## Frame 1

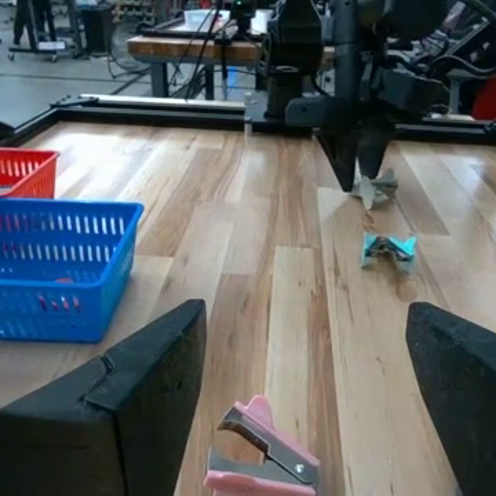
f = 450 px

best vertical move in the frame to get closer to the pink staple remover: down
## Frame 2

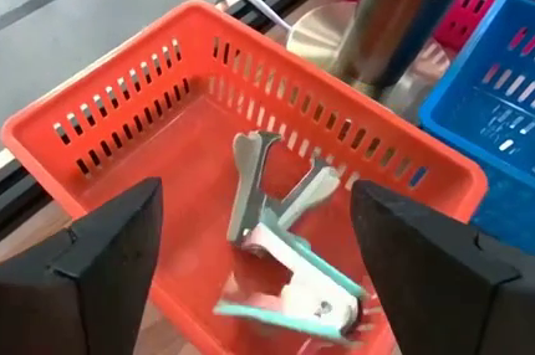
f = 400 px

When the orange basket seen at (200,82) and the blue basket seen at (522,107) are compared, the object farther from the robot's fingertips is the blue basket.
